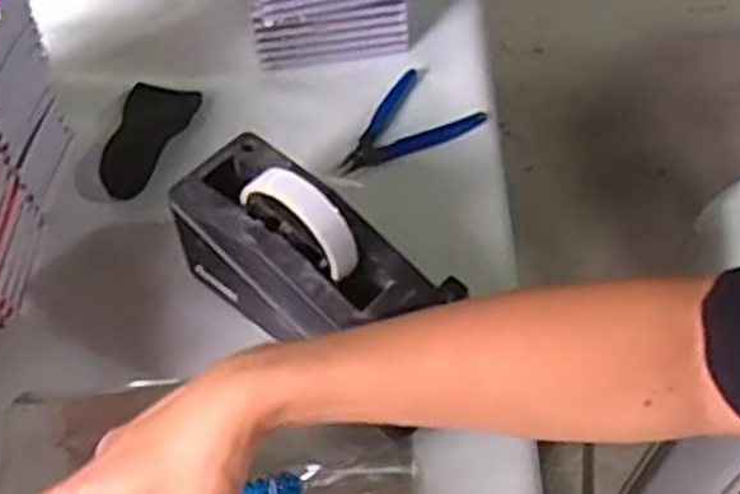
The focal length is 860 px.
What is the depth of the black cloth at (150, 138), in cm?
70.0
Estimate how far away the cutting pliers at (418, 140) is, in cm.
68.7
